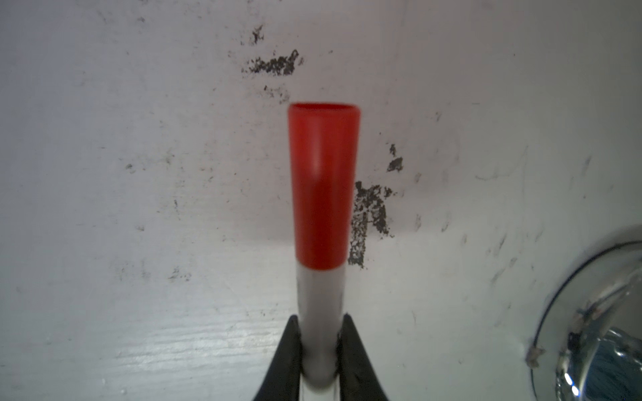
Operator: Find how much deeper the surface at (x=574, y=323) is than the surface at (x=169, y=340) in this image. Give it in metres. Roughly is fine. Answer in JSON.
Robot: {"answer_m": 0.02}
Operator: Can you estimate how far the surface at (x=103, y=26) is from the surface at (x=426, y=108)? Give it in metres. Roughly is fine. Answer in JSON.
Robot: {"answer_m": 0.16}
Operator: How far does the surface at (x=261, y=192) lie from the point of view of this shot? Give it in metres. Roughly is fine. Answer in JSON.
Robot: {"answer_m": 0.12}
